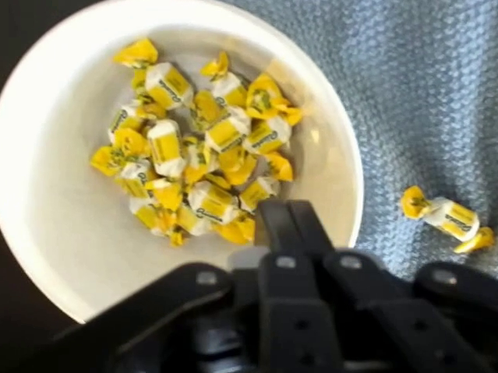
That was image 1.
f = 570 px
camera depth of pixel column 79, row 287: 11 inches
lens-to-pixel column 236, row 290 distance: 5 inches
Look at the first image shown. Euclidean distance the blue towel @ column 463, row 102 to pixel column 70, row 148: 7 inches
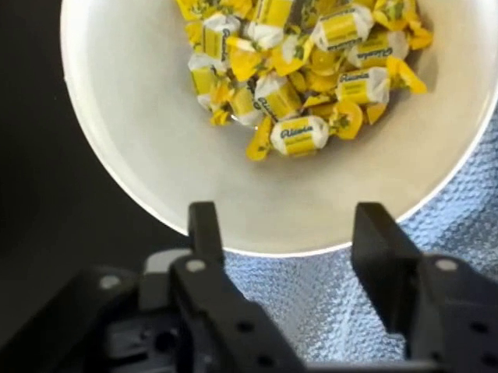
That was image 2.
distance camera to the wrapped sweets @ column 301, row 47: 10 inches
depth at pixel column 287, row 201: 10 inches
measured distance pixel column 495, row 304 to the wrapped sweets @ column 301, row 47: 6 inches
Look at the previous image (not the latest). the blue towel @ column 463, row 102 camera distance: 11 inches
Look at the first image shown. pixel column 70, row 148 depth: 11 inches
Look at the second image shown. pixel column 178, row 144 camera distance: 10 inches
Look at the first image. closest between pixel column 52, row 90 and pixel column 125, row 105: pixel column 52, row 90
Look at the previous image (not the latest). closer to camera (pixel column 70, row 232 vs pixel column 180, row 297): pixel column 180, row 297
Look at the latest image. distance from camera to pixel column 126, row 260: 14 inches
